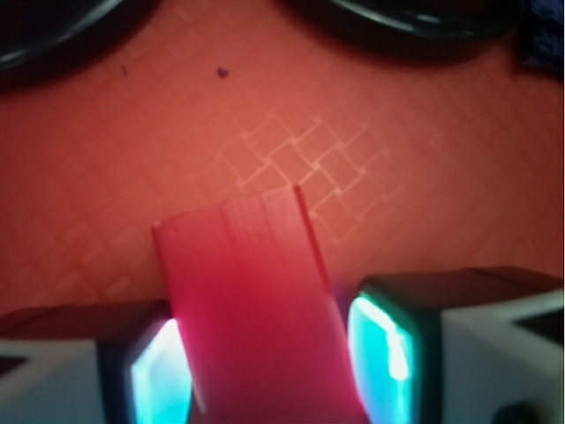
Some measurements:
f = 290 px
(1) How far into the scene is the spot at (527, 253), counting from the camera?
Solution: approx. 0.072 metres
(2) How far into the scene is the spot at (416, 243), counting from the camera?
Solution: approx. 0.068 metres
(3) How far into the scene is the spot at (278, 135), counting from the camera?
Solution: approx. 0.068 metres
(4) How far into the scene is the spot at (131, 101), counting from the camera?
Solution: approx. 0.065 metres
(5) How far into the scene is the spot at (129, 159), counting from the camera?
Solution: approx. 0.063 metres
(6) How far into the scene is the spot at (36, 255), counting from the camera?
Solution: approx. 0.058 metres
